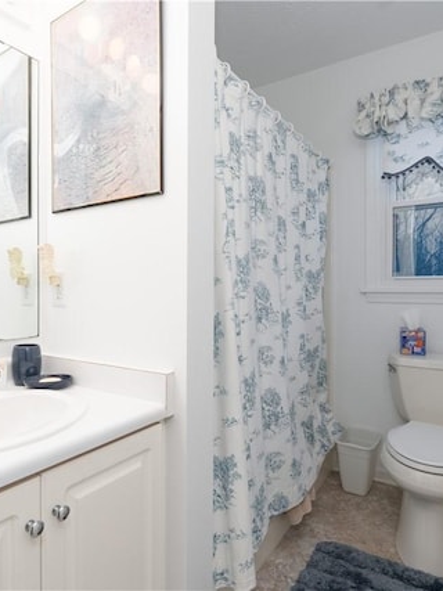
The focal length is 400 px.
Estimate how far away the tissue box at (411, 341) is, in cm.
210.5
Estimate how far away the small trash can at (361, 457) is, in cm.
215.9
